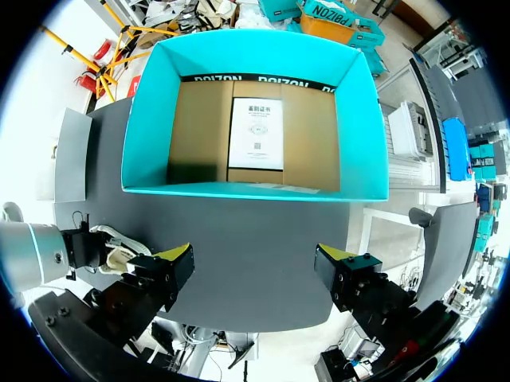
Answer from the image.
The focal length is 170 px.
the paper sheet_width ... 0.111 m
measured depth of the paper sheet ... 0.346 m
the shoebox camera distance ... 0.274 m
